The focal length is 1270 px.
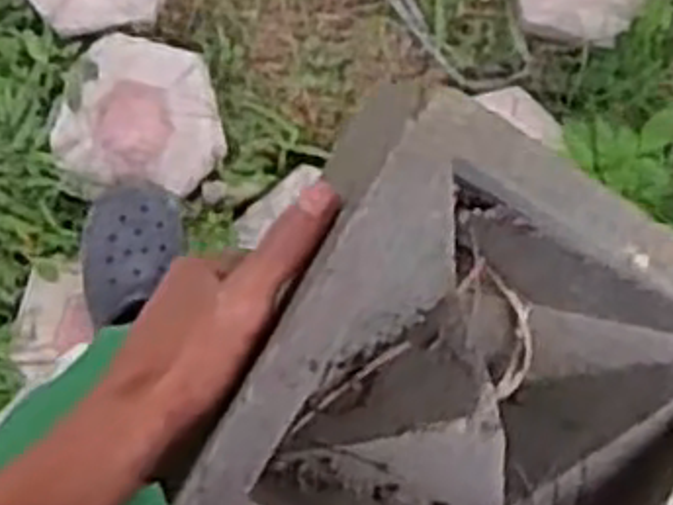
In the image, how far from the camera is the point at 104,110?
4.721 ft

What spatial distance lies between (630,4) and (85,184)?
655 mm

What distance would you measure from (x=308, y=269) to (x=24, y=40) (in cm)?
103.5

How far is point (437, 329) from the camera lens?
0.533 metres

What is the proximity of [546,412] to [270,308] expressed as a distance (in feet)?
0.449

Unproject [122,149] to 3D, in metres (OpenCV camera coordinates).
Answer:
(-0.244, -0.116, 1.437)

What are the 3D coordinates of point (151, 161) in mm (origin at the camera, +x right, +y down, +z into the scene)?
(-211, -103, 1442)

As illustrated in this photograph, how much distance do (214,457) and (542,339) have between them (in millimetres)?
155

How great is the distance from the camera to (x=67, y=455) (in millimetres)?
479

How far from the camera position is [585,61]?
1.461 m

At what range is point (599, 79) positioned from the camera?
146.5cm

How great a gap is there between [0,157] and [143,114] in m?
0.170

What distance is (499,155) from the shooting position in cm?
49.8

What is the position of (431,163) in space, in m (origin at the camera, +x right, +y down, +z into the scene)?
(0.036, -0.034, 0.492)

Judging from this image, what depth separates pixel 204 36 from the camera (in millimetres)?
1494

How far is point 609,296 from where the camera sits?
0.543 m

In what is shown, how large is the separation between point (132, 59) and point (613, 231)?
1.021 m

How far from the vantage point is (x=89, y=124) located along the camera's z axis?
1.436m
